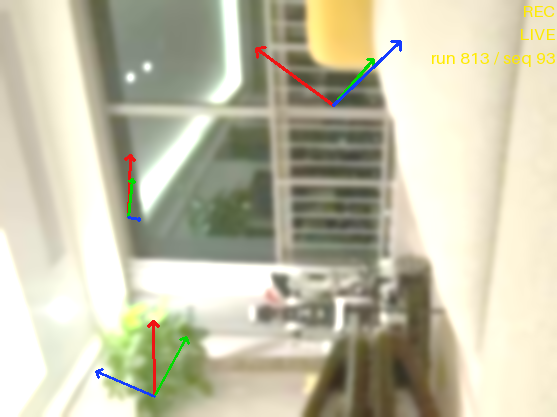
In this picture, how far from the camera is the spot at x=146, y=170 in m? ~4.59 m
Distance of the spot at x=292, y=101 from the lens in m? ~4.28 m
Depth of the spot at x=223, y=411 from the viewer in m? ~3.78 m
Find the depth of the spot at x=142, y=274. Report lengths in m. ~4.59 m
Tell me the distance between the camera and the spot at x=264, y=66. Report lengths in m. ~4.25 m
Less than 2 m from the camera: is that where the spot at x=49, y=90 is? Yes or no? no
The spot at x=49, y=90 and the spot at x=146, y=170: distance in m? ~0.82 m
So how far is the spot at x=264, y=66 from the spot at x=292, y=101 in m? ~0.28 m
